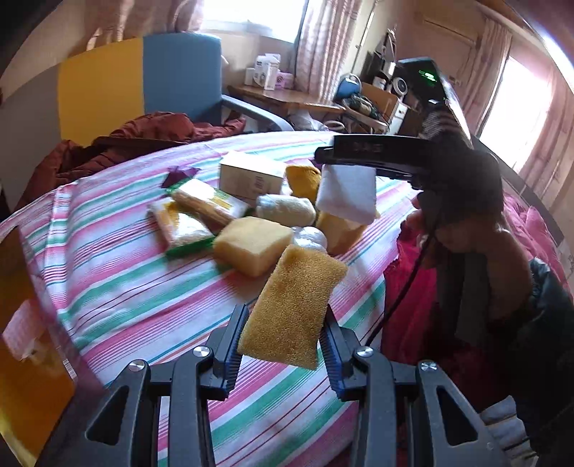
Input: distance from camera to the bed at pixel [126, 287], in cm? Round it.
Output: around 19 cm
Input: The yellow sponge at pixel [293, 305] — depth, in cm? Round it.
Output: around 10 cm
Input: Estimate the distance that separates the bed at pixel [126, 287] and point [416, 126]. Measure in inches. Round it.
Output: around 120 in
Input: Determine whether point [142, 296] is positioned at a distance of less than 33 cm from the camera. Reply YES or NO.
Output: YES
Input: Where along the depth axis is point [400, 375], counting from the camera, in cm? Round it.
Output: around 6 cm
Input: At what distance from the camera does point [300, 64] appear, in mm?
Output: around 1116 mm
